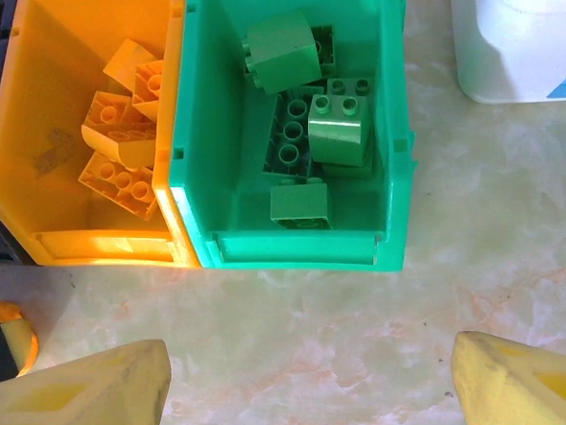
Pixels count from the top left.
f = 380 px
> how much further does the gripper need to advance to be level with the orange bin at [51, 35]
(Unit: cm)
Approximately 21.2 centimetres.
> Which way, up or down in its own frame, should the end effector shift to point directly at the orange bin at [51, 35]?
Up.
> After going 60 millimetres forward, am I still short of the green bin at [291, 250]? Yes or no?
Yes.
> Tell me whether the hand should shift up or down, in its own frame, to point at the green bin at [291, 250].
Down.
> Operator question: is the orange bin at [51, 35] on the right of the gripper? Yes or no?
No.
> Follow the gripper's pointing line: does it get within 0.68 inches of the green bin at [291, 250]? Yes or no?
No.
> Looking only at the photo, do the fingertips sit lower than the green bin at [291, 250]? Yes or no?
Yes.
